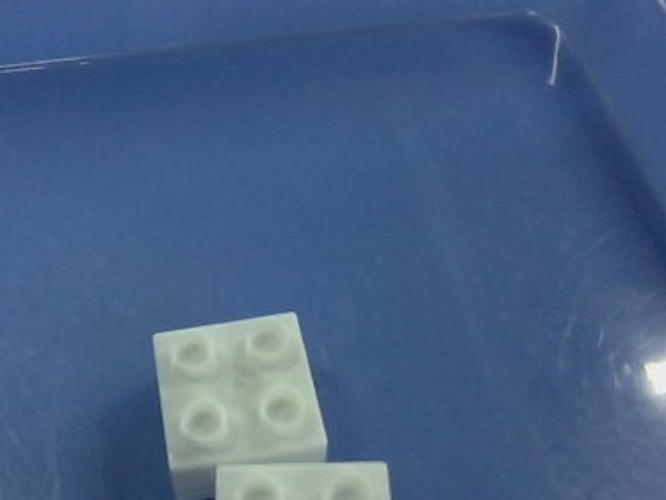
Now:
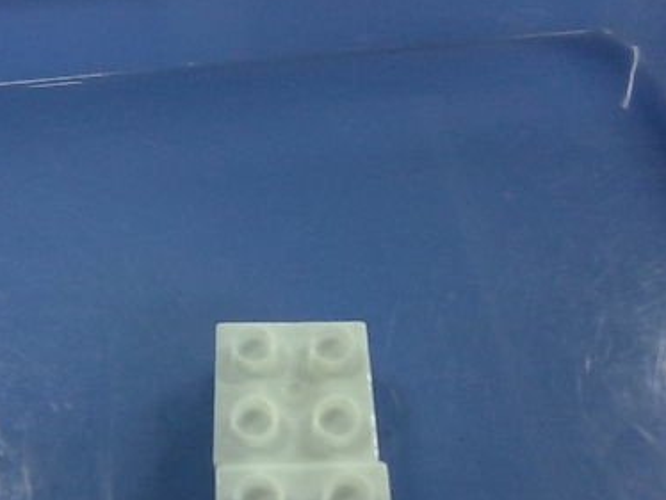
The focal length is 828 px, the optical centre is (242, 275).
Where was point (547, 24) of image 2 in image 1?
[475, 7]
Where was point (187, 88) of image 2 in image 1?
[132, 72]
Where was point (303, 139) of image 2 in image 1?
[242, 118]
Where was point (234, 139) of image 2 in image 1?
[176, 120]
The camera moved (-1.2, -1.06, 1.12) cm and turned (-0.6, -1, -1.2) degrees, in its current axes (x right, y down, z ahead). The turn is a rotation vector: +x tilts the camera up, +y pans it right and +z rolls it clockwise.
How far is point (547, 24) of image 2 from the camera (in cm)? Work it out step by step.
In image 1: (475, 7)
Lens distortion: small
Without the rotation = (475, 7) rotated by (0.6, 1, 1.2) degrees = (497, 1)
Shift in x = 497 - 547 = -50 px
Pixels from centre = 497 - 242 = 255 px
Depth = (focal length * move right - pixels from centre * move ahead) / shift = (828 * (-1.2) - 255 * 1.12) / (-50) = (-993.6 - 285.6) / (-50) = -1279.2 / (-50) = 25.6 cm
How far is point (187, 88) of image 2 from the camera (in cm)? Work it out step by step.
In image 1: (132, 72)
Lens distortion: small
Without the rotation = (132, 72) rotated by (0.6, 1, 1.2) degrees = (151, 61)
Shift in x = 151 - 187 = -36 px
Pixels from centre = 151 - 242 = -91 px
Depth = (focal length * move right - pixels from centre * move ahead) / shift = (828 * (-1.2) - (-91) * 1.12) / (-36) = (-993.6 - (-101.92)) / (-36) = -891.68 / (-36) = 24.8 cm
